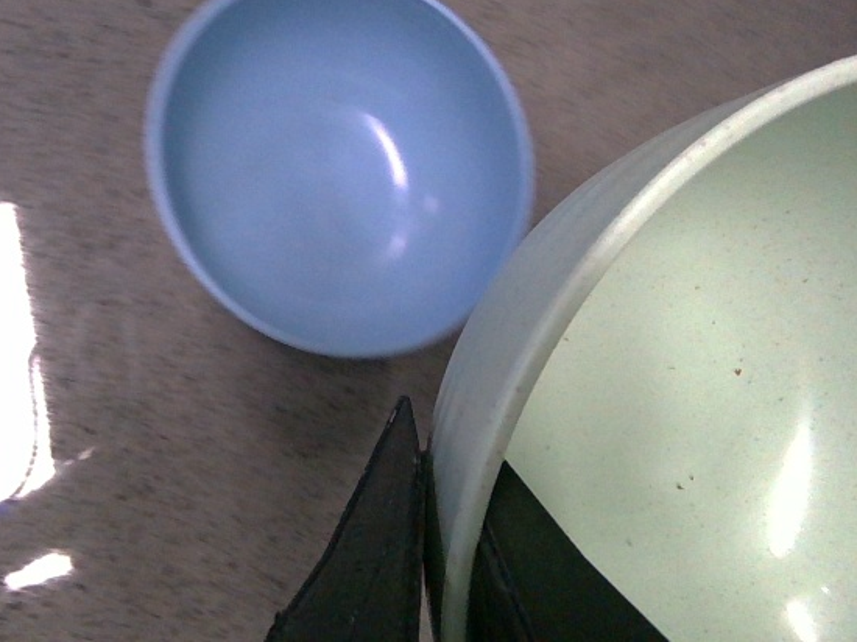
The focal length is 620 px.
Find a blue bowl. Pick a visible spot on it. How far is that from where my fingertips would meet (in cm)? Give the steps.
Where the fingertips would meet: at (408, 415), depth: about 10.0 cm
Blue bowl: at (335, 131), depth: about 25.6 cm
Forward = object depth - fingertip depth = 25.6 - 10.0 = 15.6 cm
Right of the fingertips: about -1.8 cm
Down from the fingertips: about -8.2 cm
Straight-line distance = sqrt(forward^2 + right^2 + down^2) = sqrt(15.6^2 + (-1.8)^2 + (-8.2)^2) = 17.7 cm
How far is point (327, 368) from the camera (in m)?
0.25
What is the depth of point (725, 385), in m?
0.14
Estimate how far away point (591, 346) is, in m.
0.13
